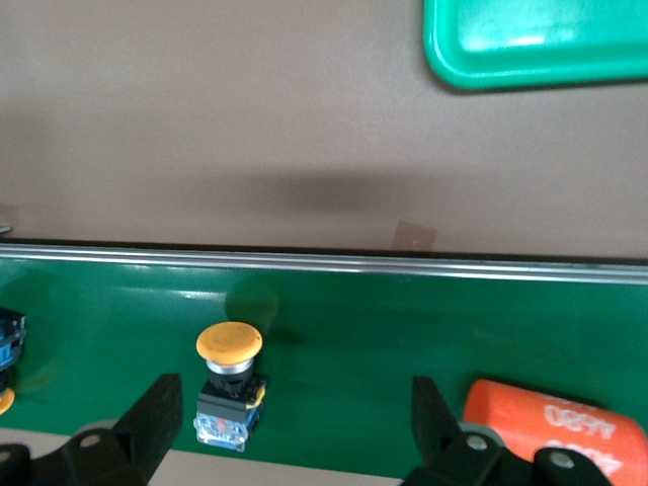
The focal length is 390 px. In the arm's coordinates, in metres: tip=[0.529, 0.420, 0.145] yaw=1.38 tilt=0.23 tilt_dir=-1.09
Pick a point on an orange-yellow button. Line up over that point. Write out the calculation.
Orange-yellow button: pixel (230, 343)
Where the gripper would land: (330, 309)
Error right in the image ~ -0.061 m
Error up in the image ~ -0.021 m
Image right, in the arm's axes = (cos(yaw), sin(yaw)) = (cos(1.38), sin(1.38)) = (0.190, 0.982)
Image up, in the arm's axes = (-sin(yaw), cos(yaw)) = (-0.982, 0.190)
Move = error right * image right + error up * image up = -0.061 * (0.190, 0.982) + (-0.021) * (-0.982, 0.190) = (0.009, -0.064) m
Goal = tip + move = (0.529, 0.420) + (0.009, -0.064) = (0.538, 0.356) m
Distance to move = sqrt(0.009**2 + (-0.064)**2) = 0.065 m
Already lined up (within 0.02 m)? 0.065 >= 0.02, so no
